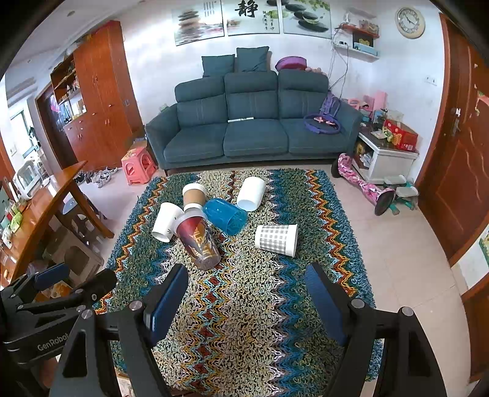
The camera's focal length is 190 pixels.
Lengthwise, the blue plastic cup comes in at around 10.9 cm.
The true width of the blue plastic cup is 6.3 cm.
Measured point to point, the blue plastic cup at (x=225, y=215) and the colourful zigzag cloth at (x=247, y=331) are 25.1 cm apart.
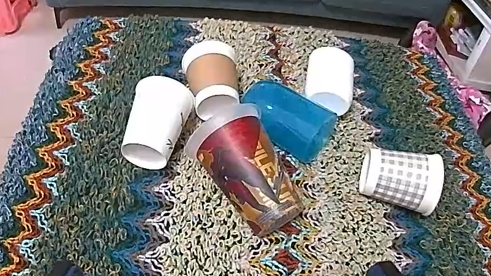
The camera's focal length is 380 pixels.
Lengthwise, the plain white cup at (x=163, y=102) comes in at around 10.0 cm.
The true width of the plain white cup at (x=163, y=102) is 5.7 cm.
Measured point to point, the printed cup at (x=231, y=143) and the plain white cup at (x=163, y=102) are 9.6 cm apart.
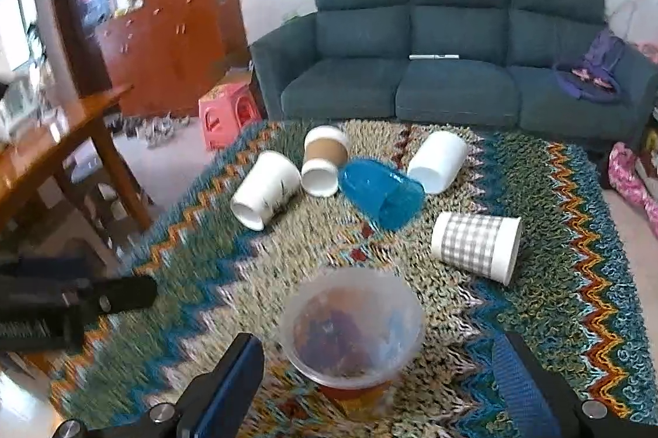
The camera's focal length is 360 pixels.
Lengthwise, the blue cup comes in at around 10.9 cm.
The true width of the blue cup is 6.4 cm.
